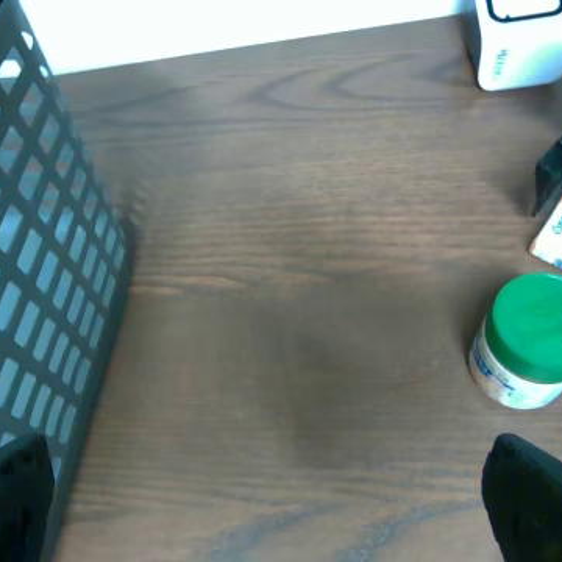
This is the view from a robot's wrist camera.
How far forward of the tool tip is the green-lidded jar, along the tool axis? Tell me briefly.
=> Around 18 cm to go.
Is the green-lidded jar rightward of where the gripper currently is?
=> yes
